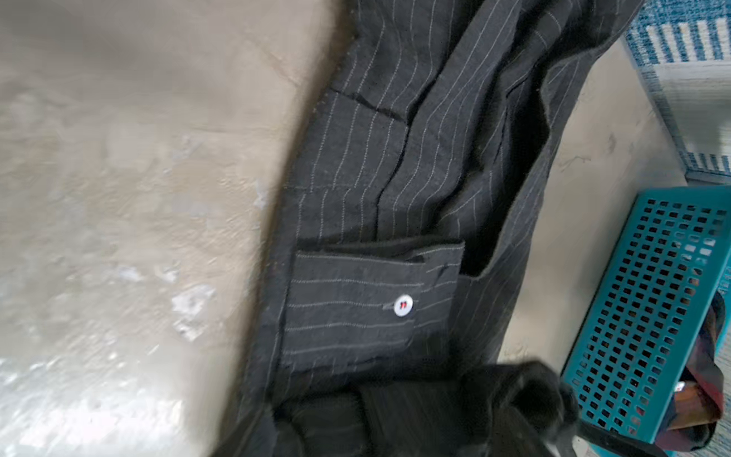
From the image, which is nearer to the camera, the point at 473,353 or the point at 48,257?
the point at 48,257

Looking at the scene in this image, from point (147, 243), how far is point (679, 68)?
20.50 inches

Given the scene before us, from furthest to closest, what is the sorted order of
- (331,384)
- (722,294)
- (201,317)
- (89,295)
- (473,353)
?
(722,294) → (473,353) → (331,384) → (201,317) → (89,295)

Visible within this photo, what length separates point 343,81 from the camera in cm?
16.4

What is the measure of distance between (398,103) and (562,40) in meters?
0.119

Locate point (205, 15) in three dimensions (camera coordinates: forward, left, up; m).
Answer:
(0.140, 0.059, 0.075)

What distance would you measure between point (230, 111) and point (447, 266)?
0.139m

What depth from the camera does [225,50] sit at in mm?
148

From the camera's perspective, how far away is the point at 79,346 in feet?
0.487

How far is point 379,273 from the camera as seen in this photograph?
193 mm

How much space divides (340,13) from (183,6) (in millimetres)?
68

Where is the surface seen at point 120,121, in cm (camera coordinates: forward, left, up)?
(13.5, 8.6, 3.5)

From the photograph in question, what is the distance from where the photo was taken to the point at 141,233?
0.490ft

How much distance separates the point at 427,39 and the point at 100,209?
0.160m

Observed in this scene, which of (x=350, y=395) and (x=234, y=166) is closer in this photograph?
(x=234, y=166)

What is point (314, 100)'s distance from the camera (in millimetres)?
176

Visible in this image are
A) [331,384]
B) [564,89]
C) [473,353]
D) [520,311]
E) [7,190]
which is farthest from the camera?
[520,311]

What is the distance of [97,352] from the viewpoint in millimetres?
152

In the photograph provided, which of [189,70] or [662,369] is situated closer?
[189,70]

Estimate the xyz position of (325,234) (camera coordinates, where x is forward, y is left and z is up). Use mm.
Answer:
(183, 19, -3)

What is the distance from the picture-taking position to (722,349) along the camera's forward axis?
0.576 meters

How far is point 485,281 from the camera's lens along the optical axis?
0.261m

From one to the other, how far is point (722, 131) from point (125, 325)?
674 mm
